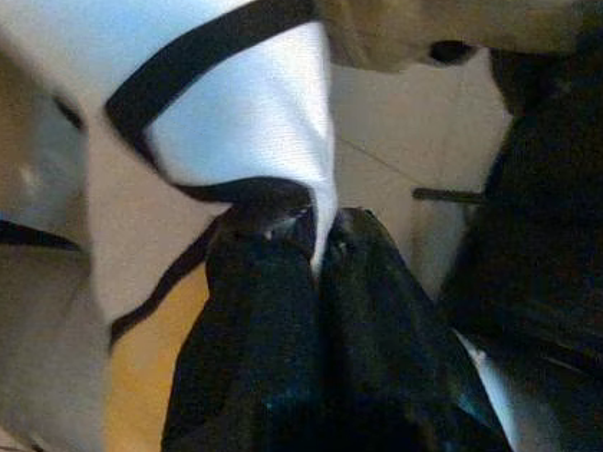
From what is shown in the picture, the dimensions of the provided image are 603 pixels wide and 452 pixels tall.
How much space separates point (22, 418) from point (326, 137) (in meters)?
0.153

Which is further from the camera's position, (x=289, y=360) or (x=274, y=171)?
(x=274, y=171)

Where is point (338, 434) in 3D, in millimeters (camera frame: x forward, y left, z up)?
(67, -4, -23)

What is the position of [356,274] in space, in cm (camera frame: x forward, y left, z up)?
(7.6, -0.7, -0.6)

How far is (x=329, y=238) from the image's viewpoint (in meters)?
0.086

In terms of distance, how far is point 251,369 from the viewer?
0.061 m

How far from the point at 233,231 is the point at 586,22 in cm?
21.8

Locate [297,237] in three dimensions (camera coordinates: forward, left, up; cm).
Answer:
(8.2, 0.1, -0.2)

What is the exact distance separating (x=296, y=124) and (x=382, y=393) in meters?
0.046

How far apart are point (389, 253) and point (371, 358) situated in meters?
0.020

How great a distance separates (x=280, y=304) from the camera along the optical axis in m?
0.069

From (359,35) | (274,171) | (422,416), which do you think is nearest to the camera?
(422,416)

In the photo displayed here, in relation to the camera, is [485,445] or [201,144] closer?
[485,445]

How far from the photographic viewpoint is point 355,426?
6.5 cm

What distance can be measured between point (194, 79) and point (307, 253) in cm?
3.5

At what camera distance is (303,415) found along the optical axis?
6.2 cm

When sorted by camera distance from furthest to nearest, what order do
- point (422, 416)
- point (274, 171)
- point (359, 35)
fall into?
point (359, 35), point (274, 171), point (422, 416)

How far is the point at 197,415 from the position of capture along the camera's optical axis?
0.061 meters

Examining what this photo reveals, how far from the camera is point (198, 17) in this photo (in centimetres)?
9.4

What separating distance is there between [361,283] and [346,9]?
0.845 ft

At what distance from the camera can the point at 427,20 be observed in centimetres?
27.9

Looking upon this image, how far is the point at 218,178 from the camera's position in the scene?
9.3 cm

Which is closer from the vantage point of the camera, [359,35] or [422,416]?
[422,416]
